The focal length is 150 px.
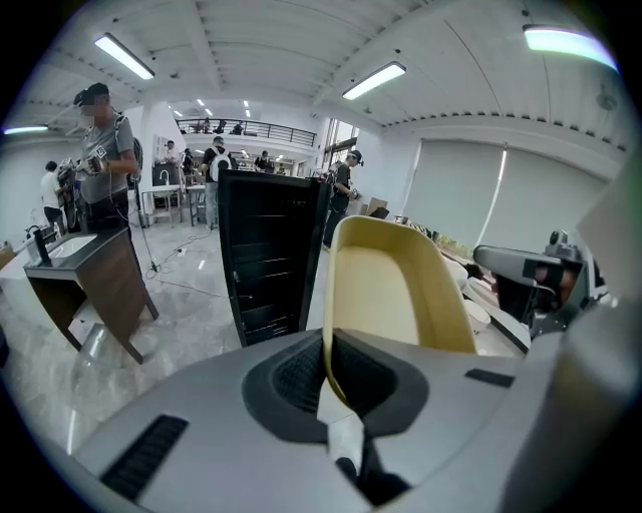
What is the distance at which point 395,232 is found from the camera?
0.533 feet

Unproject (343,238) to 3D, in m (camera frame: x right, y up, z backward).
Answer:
(0.023, 0.019, -0.165)

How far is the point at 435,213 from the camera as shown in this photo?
2.529 metres

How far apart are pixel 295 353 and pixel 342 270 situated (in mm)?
99

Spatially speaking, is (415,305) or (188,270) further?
(188,270)

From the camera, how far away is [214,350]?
2.636 feet

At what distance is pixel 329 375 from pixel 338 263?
0.105 metres

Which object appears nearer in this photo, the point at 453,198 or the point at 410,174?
the point at 453,198

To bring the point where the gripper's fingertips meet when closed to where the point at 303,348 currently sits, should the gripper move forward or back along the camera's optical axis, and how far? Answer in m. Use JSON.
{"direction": "back", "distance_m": 0.030}

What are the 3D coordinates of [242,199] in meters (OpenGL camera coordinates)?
(-0.291, 0.205, -0.495)

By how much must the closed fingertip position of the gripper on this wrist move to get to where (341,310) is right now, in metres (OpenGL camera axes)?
(0.010, 0.001, -0.029)

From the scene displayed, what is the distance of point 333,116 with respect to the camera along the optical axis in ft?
8.652

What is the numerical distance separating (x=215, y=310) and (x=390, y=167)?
413.1 centimetres

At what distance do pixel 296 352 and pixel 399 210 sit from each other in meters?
3.601

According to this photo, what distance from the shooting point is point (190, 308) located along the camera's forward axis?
1031 millimetres

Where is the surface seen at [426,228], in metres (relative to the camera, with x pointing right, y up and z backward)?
(1.878, 0.487, -2.389)

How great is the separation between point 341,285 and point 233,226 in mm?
526

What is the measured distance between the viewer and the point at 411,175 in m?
2.782

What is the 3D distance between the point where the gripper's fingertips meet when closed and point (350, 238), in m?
0.097

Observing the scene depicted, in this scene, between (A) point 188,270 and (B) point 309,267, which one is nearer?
(B) point 309,267

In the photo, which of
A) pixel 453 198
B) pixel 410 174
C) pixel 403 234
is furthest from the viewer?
pixel 410 174

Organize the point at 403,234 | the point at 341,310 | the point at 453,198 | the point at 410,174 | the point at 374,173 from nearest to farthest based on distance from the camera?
1. the point at 341,310
2. the point at 403,234
3. the point at 453,198
4. the point at 410,174
5. the point at 374,173

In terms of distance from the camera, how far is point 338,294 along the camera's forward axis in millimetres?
146

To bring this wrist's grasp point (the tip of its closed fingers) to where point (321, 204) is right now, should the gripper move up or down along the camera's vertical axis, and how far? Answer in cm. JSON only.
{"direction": "up", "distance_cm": 26.0}

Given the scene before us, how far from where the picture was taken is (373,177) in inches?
139.91

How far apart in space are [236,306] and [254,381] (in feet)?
2.309

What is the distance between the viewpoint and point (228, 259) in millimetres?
519
